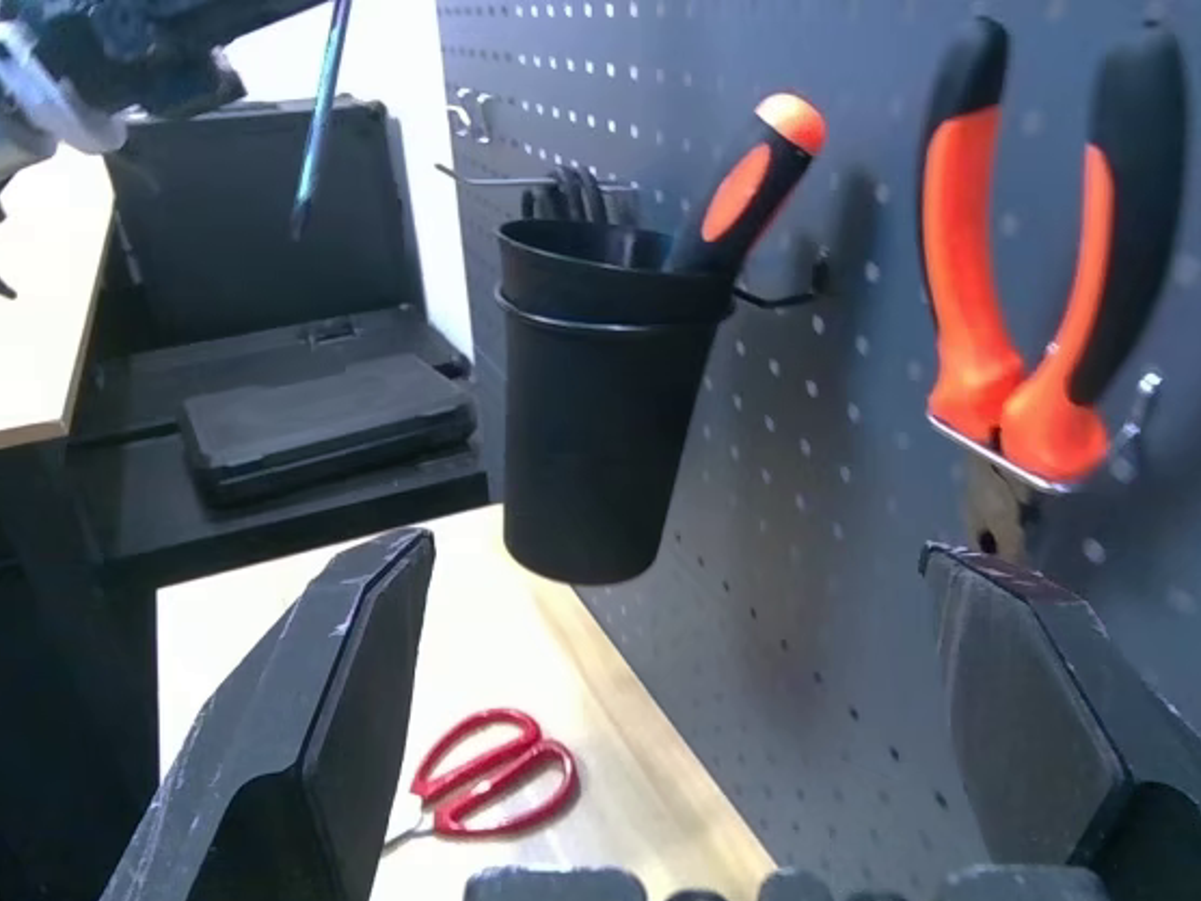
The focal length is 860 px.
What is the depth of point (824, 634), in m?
0.35
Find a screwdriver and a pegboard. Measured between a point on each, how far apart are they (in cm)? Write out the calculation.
Screwdriver: at (783, 135), depth ≈ 24.8 cm
Pegboard: at (774, 627), depth ≈ 38.8 cm
Offset across the image ≈ 16.3 cm
Depth offset = 38.8 − 24.8 = 14.0 cm
Distance = √(offset across the image² + depth offset²) = √(16.3² + 14.0²) = 21.5 cm
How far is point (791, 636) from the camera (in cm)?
37.5
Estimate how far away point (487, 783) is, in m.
0.49
